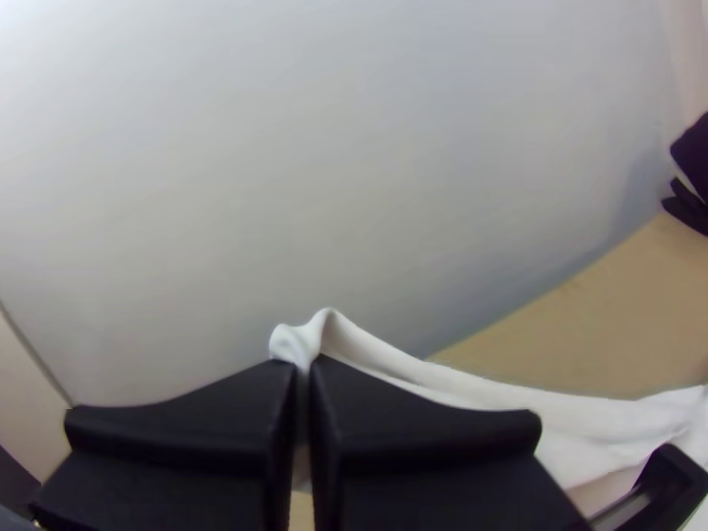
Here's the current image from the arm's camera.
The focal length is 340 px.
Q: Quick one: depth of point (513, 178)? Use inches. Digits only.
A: 20.8
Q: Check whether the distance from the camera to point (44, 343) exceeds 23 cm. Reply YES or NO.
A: YES
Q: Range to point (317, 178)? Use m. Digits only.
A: 0.458
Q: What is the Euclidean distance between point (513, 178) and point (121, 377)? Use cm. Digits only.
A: 79.3
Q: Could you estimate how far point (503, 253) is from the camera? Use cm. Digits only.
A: 57.4
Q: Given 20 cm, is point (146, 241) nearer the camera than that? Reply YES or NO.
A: NO
